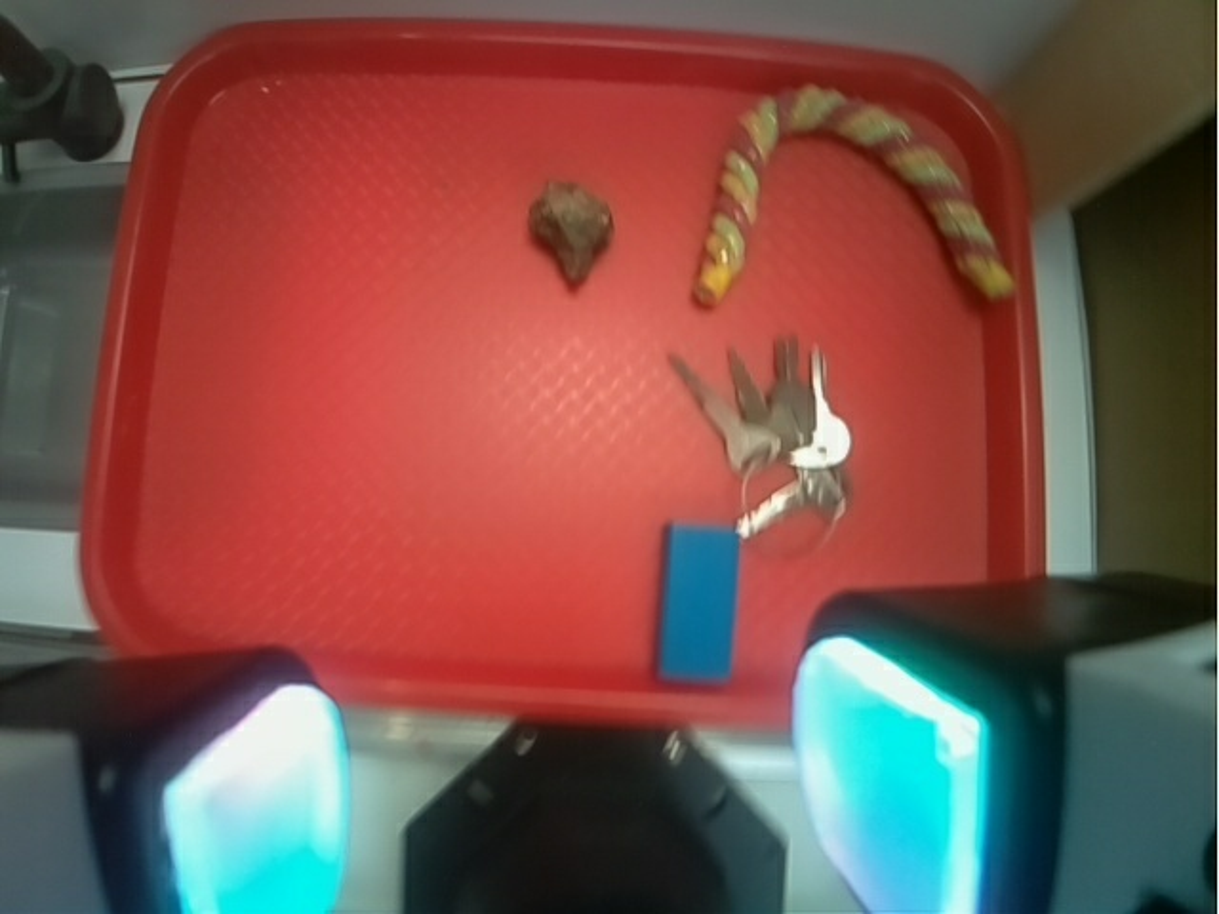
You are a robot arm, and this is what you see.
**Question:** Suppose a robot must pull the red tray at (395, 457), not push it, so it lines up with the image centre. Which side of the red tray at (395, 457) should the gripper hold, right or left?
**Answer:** right

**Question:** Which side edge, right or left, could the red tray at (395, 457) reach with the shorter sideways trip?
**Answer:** left

